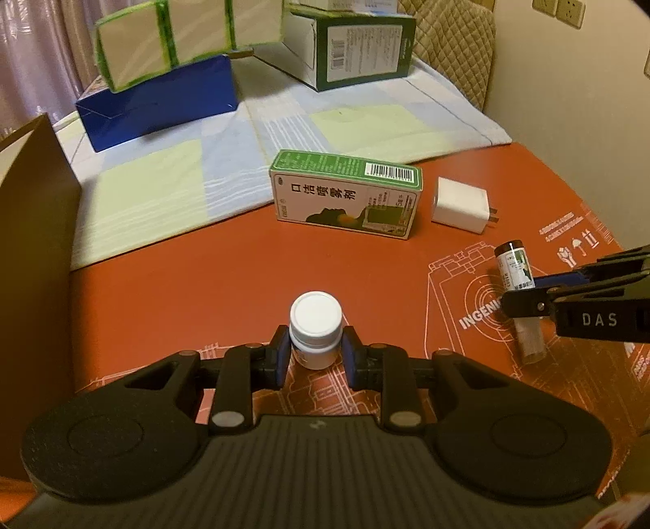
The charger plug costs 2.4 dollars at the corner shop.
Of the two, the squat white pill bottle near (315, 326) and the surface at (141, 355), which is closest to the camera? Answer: the squat white pill bottle near (315, 326)
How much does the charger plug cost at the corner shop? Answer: It costs 2.4 dollars.
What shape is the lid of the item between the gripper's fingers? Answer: The lid is round.
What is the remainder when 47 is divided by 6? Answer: The remainder is 5.
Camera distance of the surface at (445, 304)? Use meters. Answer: approx. 0.213 meters
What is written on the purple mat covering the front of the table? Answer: The mat is orange, not purple.
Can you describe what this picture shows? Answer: A black gripper closes around a small white bottle on an orange table mat, with boxes, a white charger plug, a clear tube and a checked cloth nearby.
